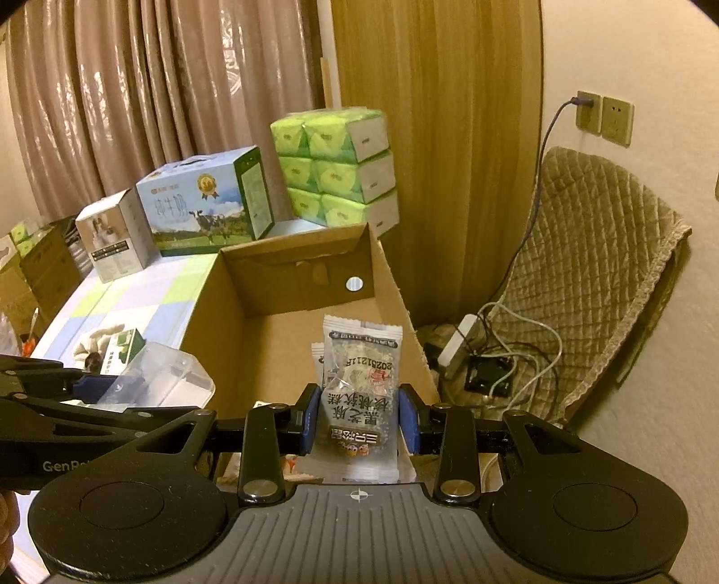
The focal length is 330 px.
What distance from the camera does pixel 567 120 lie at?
1.861ft

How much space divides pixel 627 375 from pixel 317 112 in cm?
84.0

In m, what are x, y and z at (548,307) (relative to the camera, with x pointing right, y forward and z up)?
(0.434, 0.683, 0.009)

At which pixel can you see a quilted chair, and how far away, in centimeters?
(593, 279), 53.0 centimeters

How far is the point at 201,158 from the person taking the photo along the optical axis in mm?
616

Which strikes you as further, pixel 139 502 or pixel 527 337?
pixel 527 337

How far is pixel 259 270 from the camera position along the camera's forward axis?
1.501 ft

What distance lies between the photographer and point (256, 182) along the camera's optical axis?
653mm

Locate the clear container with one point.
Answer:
[166,378]

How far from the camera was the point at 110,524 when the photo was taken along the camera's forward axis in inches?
1.46

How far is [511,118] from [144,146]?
155.2 cm

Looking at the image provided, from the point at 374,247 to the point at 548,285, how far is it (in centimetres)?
48.8

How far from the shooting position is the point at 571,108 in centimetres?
53.6

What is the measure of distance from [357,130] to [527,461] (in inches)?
22.38

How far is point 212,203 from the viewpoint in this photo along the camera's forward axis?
2.022ft

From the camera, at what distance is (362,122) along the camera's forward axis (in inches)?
20.26

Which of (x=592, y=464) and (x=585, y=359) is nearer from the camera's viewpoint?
(x=592, y=464)

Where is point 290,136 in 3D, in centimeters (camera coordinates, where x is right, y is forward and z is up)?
(-13.9, 62.1, 36.1)
